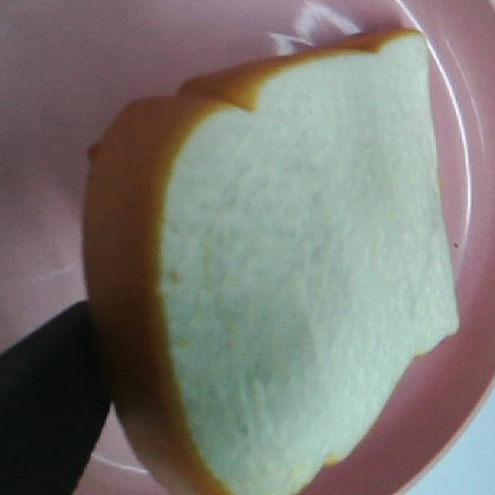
**the depth at the plate near 60,25? Answer in a sentence.**
The camera is 6.3 inches from the plate near 60,25.

**Check: the plate near 60,25 lies to the left of the end effector?**
yes

**Identify whether the end effector should move up or down in the wrist image to point at the plate near 60,25. Answer in a sentence.**
That's a move up.

